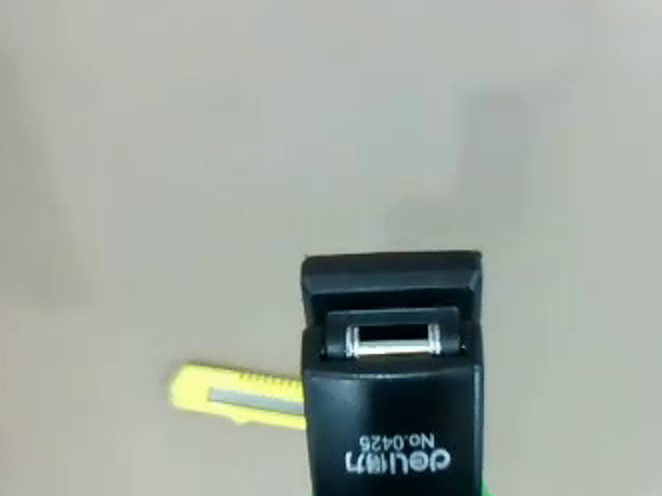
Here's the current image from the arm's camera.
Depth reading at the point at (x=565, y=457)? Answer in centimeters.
35.0 cm
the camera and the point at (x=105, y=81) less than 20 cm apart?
no
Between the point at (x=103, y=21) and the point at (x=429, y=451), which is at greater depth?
the point at (x=103, y=21)
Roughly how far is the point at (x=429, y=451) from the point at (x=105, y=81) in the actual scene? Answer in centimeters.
26.1 cm
